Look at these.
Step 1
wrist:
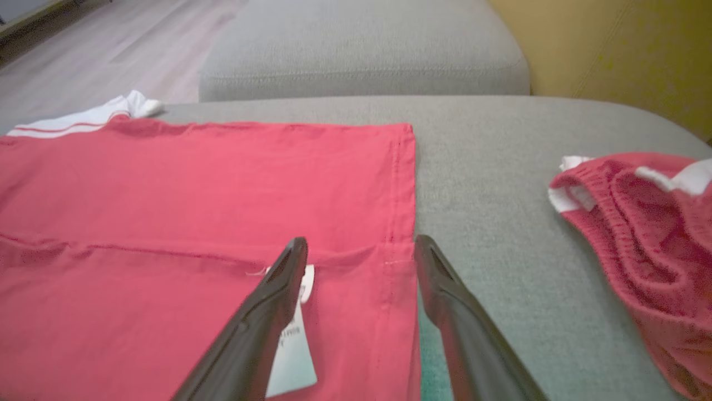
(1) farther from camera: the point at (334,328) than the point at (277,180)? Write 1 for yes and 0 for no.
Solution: 0
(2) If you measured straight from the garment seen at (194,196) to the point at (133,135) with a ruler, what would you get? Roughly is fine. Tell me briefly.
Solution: Straight line: 12 centimetres.
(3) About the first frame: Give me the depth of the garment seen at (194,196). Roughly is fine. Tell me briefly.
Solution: Close to 20 centimetres.
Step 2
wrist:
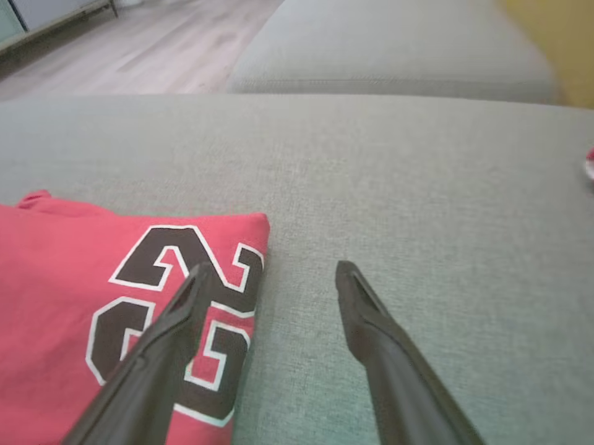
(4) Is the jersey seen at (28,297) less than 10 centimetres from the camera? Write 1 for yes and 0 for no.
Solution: 0
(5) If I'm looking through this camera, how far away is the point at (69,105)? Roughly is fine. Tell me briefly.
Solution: 40 centimetres.
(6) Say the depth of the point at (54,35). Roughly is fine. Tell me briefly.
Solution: It's roughly 228 centimetres from the lens.
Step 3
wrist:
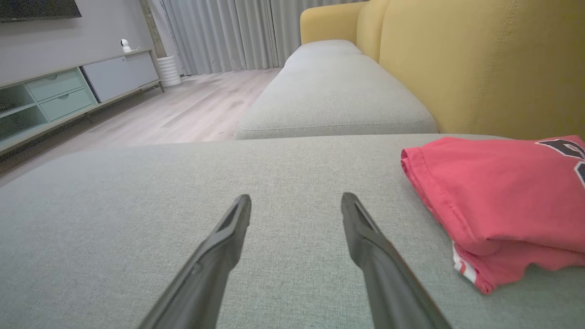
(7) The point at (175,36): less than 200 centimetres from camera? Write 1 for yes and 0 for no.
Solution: 0
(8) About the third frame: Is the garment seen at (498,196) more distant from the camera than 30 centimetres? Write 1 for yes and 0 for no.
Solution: 0
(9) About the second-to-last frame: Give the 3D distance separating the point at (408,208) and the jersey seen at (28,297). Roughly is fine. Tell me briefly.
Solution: My estimate is 23 centimetres.
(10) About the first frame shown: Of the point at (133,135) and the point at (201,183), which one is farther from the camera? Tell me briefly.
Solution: The point at (133,135), it's more distant.
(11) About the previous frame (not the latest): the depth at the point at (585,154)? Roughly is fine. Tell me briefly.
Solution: I'd estimate 27 centimetres.
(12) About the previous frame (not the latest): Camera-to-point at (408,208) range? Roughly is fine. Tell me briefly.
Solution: Estimated at 22 centimetres.
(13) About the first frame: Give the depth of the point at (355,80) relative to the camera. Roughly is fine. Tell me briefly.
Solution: 41 centimetres.
